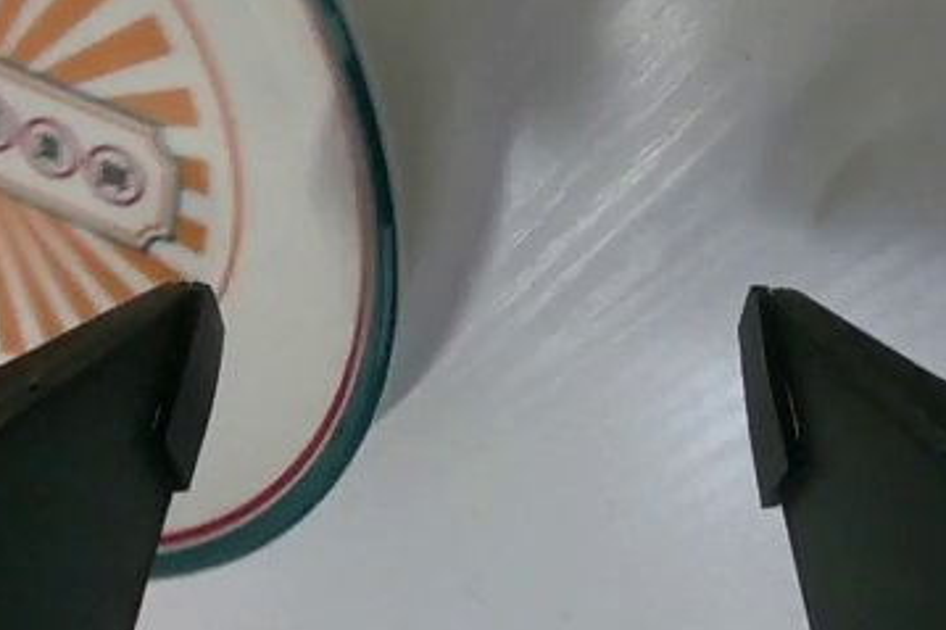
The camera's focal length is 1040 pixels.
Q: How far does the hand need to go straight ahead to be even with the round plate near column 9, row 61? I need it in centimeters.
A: About 5.7 centimeters
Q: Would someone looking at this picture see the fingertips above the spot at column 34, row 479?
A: Yes
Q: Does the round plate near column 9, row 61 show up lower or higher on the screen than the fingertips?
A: Higher
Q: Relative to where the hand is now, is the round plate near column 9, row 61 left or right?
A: Left
